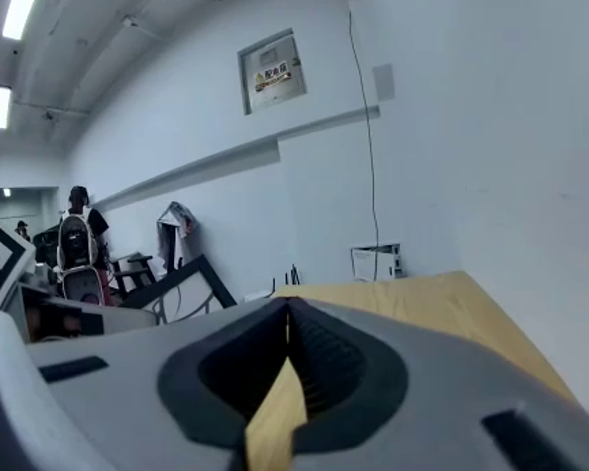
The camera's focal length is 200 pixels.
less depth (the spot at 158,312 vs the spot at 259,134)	spot at 158,312
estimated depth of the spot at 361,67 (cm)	88.2
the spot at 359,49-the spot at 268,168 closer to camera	spot at 359,49
